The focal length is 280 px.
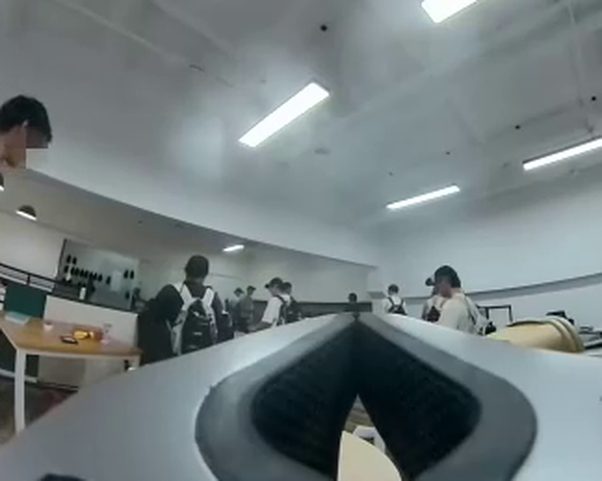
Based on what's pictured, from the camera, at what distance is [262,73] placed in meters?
2.95

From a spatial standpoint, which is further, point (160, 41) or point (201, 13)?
point (160, 41)

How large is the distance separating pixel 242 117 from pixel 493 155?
387.2 centimetres

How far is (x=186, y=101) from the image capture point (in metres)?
3.56

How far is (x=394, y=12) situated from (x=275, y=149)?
2.81 m

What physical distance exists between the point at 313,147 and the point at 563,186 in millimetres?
4425

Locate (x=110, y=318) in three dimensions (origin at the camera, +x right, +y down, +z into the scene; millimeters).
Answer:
(-2057, 903, 2903)

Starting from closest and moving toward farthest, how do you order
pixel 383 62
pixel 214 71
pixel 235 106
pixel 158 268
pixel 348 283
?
1. pixel 383 62
2. pixel 214 71
3. pixel 235 106
4. pixel 348 283
5. pixel 158 268

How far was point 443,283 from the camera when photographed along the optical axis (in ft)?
7.29

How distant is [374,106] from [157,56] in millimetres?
2784

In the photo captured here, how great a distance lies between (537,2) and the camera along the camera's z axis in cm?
138.7

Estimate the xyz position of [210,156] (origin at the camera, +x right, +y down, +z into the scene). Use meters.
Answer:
(-1.361, -1.191, 4.036)

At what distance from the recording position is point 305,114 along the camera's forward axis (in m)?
3.53

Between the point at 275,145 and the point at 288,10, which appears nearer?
the point at 288,10

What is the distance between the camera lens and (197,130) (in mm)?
3919

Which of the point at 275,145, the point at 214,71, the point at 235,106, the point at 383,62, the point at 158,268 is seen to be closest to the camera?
the point at 383,62

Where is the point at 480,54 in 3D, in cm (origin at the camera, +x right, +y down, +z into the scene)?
(180.3, -185.6, 207.2)

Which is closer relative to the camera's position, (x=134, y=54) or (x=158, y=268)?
(x=134, y=54)

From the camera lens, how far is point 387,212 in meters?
5.96

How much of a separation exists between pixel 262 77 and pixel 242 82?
0.975ft

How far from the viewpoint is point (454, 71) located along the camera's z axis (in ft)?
7.74

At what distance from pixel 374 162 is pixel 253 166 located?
1.98 metres

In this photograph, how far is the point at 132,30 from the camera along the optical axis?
248.4cm
